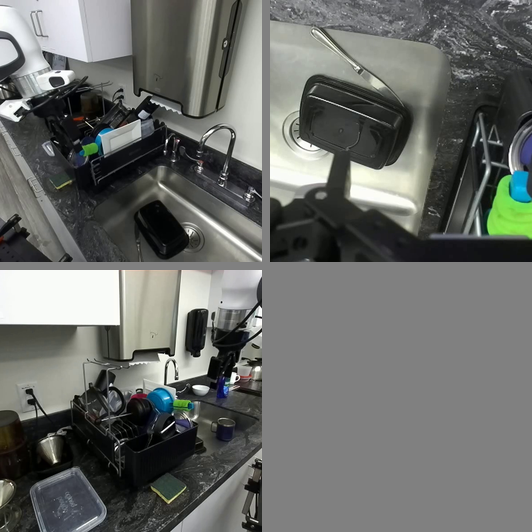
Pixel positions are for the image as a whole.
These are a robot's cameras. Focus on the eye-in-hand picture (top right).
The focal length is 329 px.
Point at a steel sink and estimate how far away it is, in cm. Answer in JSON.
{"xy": [273, 46], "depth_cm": 62.4}
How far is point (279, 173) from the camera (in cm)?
77.3
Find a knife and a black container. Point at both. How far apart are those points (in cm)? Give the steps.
Knife: pixel (340, 52), depth ≈ 60.3 cm
Black container: pixel (345, 127), depth ≈ 64.2 cm
Gap in the image plane ≈ 13.7 cm
Depth gap = 64.2 − 60.3 = 3.9 cm
Total distance = √(gap in the image plane² + depth gap²) = √(13.7² + 3.9²) = 14.2 cm
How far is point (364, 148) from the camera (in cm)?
65.3
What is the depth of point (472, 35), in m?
0.405
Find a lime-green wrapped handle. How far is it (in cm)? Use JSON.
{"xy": [512, 214], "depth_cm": 24.0}
